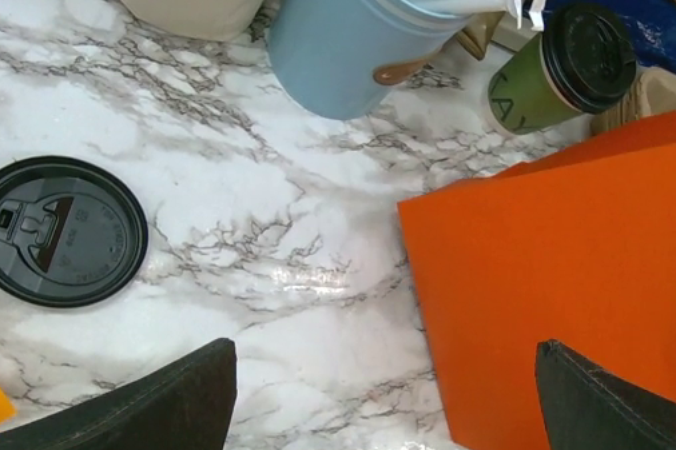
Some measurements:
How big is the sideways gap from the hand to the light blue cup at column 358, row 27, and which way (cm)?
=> 2.4 centimeters left
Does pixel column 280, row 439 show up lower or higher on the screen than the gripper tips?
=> lower
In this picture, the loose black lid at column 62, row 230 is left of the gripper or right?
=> left
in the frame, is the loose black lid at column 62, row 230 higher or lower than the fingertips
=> higher
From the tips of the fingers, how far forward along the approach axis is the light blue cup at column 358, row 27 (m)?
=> 0.242 meters
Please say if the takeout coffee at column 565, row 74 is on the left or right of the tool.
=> right
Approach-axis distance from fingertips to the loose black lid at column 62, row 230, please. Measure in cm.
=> 15.4 centimeters
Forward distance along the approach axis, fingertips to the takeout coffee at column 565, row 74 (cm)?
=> 30.0 centimeters
